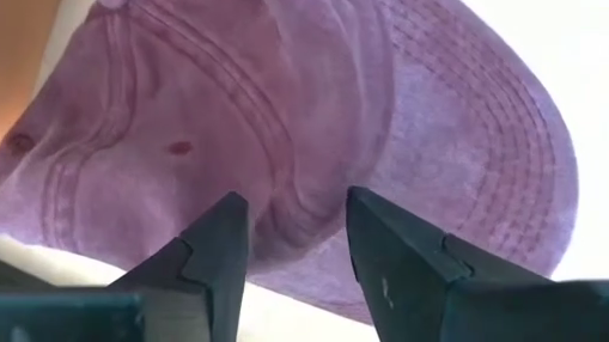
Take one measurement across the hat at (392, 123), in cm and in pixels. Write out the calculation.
Actual span ~ 16.6 cm
Edges: (65, 53), (574, 163)
Apparent span = sqrt((574 - 65)**2 + (163 - 53)**2) = 521 px
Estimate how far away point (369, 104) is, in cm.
11.4
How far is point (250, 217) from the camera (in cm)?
11.3
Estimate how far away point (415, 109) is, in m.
0.120
